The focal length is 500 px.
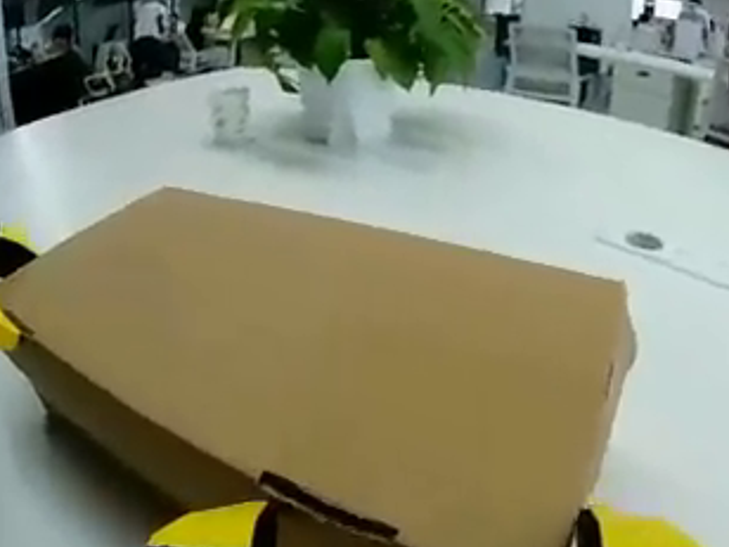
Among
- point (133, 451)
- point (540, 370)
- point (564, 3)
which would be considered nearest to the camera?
point (540, 370)

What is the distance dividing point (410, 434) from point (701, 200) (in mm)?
598

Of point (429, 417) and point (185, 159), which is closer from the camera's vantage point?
point (429, 417)

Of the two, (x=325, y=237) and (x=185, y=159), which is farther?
(x=185, y=159)

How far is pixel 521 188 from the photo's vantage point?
55.8 cm

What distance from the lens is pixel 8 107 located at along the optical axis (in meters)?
1.571

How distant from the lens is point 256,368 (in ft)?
0.528

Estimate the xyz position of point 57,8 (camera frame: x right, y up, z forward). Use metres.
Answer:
(-3.886, 3.227, 4.712)

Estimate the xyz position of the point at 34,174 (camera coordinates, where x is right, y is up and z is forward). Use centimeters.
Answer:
(-58.4, 17.2, 73.0)

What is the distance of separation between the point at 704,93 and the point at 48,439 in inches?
130.12

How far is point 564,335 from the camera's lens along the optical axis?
163 mm

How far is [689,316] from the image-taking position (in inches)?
12.88

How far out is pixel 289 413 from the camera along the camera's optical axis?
5.56 inches

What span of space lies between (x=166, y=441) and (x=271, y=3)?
624mm

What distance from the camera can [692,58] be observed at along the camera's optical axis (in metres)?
4.059

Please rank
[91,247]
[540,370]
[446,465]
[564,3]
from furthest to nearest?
1. [564,3]
2. [91,247]
3. [540,370]
4. [446,465]

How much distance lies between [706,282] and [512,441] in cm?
35.5

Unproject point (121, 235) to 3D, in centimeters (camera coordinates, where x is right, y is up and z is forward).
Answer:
(-13.7, 2.1, 25.8)

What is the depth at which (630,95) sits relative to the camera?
261.3cm

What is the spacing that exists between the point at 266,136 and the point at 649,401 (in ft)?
2.268

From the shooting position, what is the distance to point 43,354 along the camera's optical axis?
7.22 inches

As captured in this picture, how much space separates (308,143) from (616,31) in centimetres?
509.1

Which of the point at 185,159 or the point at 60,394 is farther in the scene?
the point at 185,159
